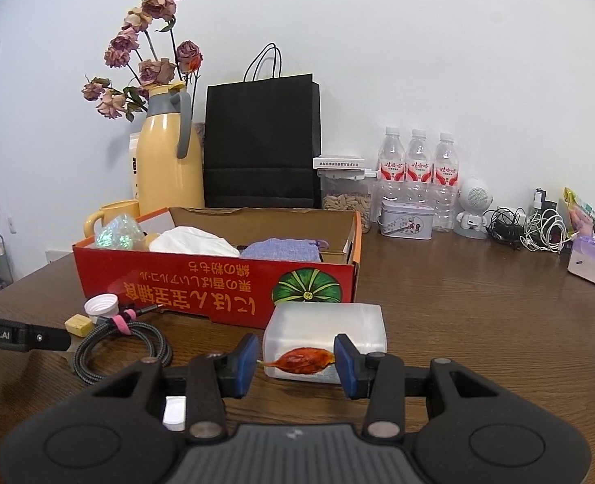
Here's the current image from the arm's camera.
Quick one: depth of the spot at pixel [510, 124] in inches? 22.3
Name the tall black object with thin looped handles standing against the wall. A black paper bag
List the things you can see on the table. There is a red cardboard box with cloths in it, a yellow jug holding dried flowers, a black paper bag, three water bottles, a translucent plastic container, a coiled cable and some other small items.
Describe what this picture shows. A gripper holds a small shiny orange-red object by a translucent container on a dark wooden table, with a box of cloths and various household items behind it.
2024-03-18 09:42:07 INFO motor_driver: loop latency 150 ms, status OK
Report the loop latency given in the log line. The loop latency is 150 ms.
